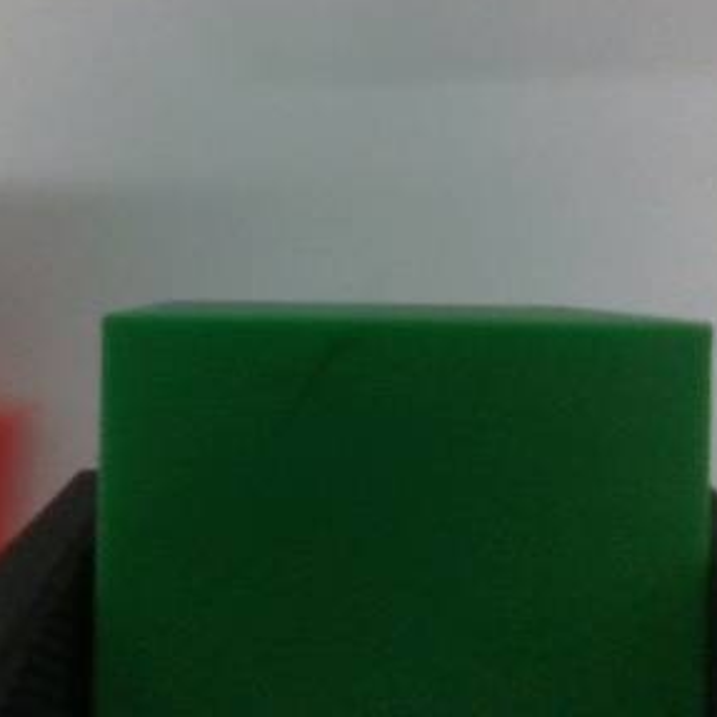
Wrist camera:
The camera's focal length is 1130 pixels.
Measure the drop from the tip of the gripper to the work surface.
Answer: 5 inches
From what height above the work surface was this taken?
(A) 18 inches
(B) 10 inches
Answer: (B)
